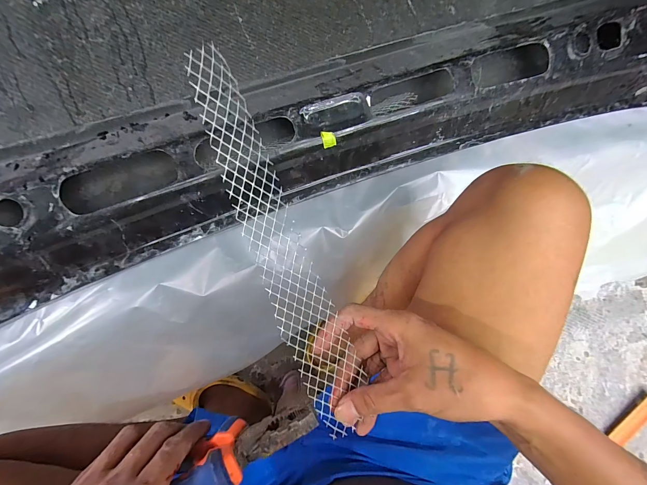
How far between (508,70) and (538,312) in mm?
421

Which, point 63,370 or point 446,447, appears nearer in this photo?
point 446,447

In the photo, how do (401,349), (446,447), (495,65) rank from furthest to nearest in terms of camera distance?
(495,65) > (446,447) > (401,349)

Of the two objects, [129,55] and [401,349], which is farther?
[129,55]

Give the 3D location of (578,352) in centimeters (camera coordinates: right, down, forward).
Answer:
(60.6, 26.2, 69.2)

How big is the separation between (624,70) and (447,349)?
56.9 cm

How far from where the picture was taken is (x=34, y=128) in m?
0.379

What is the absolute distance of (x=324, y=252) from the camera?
432mm

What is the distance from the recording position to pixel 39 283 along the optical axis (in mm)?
370

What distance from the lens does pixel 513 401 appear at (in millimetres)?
196

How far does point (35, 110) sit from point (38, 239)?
18.1cm

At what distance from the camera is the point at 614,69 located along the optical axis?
45.1 centimetres

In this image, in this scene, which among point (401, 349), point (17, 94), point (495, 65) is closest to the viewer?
point (401, 349)

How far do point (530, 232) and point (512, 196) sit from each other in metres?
0.035

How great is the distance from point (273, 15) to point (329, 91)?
180mm

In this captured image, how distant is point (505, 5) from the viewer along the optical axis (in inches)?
18.44

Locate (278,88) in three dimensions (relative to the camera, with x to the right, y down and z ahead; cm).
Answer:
(-6.4, -21.8, 41.2)

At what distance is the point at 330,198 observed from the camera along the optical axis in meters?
0.436

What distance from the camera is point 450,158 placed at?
453 millimetres

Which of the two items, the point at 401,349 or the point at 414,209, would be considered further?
the point at 414,209

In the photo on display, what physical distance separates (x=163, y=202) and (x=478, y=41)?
0.495 meters

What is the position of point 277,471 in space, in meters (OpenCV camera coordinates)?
(-0.053, 0.264, 0.335)

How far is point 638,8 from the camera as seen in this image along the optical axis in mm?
434
